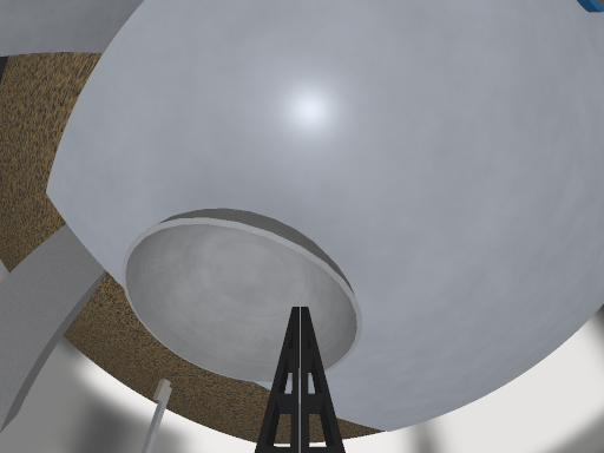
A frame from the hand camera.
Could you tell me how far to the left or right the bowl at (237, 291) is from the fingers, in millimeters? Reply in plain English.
The TCP must translate sideways to align with the bowl at (237, 291), by 51 mm left.
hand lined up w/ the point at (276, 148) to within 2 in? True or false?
False.
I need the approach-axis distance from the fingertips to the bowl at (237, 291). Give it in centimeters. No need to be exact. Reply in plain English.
Along the tool axis, the bowl at (237, 291) sits beyond the tool tip by 5 cm.
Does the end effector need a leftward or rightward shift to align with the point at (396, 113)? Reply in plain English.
Measured against the claw, the point at (396, 113) lies right.
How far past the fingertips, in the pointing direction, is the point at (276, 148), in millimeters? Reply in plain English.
The forward offset of the point at (276, 148) from the gripper's fingertips along the gripper's pointing direction is 51 mm.
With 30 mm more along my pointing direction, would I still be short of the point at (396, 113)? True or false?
True.
